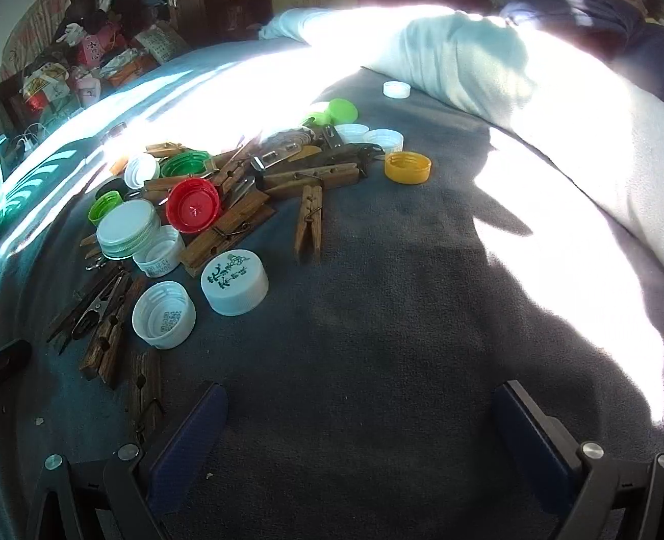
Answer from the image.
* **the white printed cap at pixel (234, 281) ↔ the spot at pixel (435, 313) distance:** 85 mm
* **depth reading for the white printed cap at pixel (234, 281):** 130 mm
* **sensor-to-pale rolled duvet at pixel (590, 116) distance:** 150 mm
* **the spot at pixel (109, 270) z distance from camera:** 146 mm
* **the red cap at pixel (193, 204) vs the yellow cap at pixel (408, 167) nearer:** the red cap
